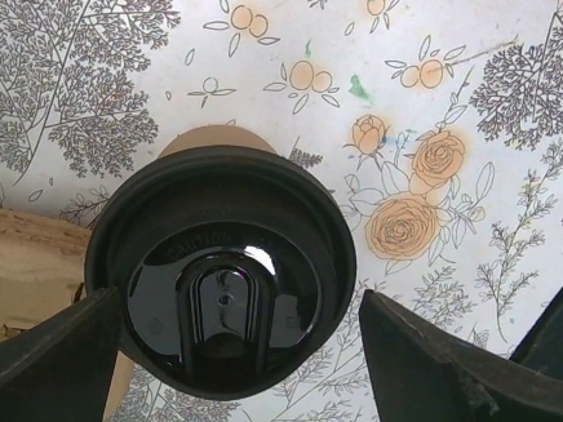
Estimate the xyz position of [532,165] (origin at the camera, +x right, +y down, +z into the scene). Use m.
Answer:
(0.129, -0.023, 0.272)

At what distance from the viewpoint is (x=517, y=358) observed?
33.1 cm

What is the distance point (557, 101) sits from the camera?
0.850 feet

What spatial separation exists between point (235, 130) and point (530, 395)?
18.2cm

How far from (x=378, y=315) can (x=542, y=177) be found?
18.7cm

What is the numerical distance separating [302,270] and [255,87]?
0.11 metres

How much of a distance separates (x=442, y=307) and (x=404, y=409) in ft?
0.67

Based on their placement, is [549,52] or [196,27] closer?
[196,27]

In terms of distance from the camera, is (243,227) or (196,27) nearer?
(243,227)

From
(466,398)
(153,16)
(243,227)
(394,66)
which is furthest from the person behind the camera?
(394,66)

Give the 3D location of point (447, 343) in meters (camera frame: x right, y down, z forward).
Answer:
(0.033, 0.027, 0.102)

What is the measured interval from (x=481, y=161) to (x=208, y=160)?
0.562ft

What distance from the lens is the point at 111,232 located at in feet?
0.49

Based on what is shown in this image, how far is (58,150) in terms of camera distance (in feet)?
0.76

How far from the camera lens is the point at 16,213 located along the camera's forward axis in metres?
0.20

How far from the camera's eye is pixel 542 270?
30.2 centimetres

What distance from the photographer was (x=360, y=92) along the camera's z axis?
0.24m

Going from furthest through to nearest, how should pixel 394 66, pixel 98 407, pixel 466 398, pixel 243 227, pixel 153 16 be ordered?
pixel 394 66 → pixel 153 16 → pixel 243 227 → pixel 98 407 → pixel 466 398

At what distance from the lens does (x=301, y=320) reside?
0.532 feet

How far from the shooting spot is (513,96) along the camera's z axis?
25.4 cm

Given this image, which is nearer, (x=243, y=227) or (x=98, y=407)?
(x=98, y=407)

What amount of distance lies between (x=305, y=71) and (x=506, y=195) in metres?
0.13

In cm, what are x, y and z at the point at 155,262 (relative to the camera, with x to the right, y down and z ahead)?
(-3.7, 1.5, 14.5)
